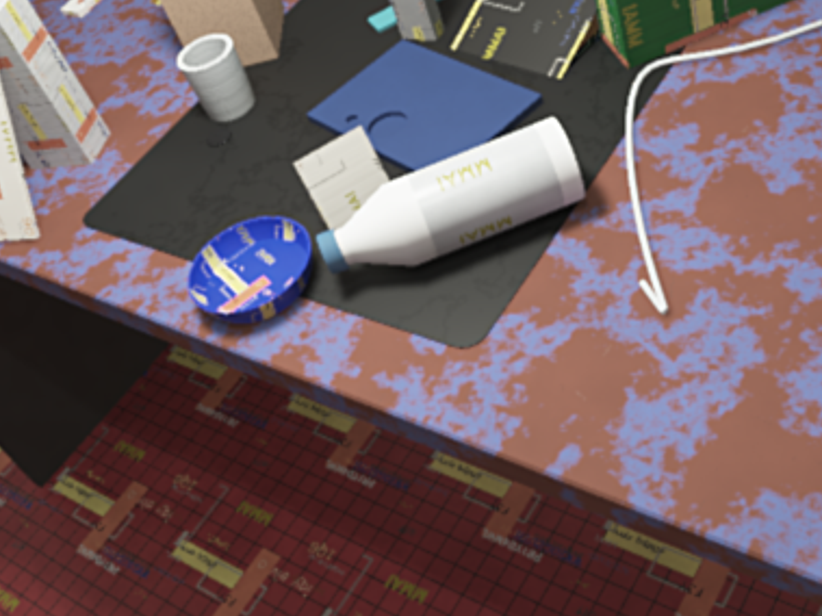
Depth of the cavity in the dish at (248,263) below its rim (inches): 0.7
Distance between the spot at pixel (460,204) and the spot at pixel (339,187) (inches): 4.8
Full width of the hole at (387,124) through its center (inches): 1.3
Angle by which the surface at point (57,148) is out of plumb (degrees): 0
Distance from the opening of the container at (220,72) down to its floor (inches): 2.3
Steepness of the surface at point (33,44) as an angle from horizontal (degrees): 90
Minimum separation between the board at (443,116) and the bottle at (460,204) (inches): 1.2
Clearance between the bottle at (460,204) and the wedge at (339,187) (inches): 1.5
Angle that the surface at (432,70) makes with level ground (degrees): 0
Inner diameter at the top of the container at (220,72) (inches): 1.7
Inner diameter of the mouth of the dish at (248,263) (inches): 3.7
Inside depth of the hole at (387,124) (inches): 0.2
